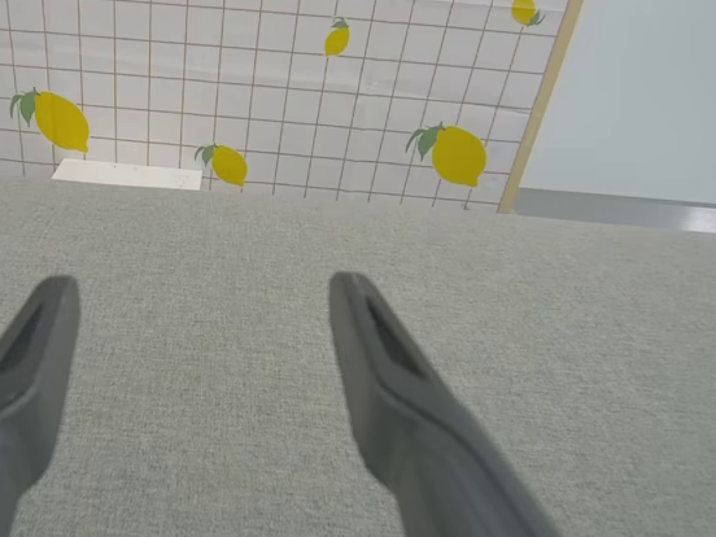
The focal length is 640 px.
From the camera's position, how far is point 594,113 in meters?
1.208

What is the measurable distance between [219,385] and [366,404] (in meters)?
0.196

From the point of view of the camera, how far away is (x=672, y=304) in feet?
1.337

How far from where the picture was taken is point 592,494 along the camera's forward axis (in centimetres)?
26.9

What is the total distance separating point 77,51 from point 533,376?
2.538ft

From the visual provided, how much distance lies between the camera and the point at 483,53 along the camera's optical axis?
933mm

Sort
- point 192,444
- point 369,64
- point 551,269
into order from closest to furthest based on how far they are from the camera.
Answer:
point 192,444
point 551,269
point 369,64

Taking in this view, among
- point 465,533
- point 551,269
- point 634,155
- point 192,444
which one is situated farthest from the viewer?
point 634,155

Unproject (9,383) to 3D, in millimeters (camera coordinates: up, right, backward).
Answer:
(-15, -44, -73)

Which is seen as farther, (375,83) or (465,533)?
(375,83)

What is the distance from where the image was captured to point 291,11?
2.794 ft

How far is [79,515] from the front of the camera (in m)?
0.206

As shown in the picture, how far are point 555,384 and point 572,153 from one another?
3.303ft

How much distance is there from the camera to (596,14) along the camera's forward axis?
1.110 metres

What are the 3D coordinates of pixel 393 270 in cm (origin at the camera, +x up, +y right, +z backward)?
(-0.1, 1.9, -38.3)

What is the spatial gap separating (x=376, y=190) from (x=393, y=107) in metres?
0.127

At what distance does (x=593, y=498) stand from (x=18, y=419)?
243 millimetres

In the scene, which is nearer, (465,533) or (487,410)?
(465,533)

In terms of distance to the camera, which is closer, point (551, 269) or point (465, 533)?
point (465, 533)

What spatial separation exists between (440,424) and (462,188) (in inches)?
38.88

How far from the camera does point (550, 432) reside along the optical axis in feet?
0.958

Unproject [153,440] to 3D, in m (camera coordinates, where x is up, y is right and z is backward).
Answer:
(-0.068, -0.078, -0.239)

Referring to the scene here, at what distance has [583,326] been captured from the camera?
0.366m
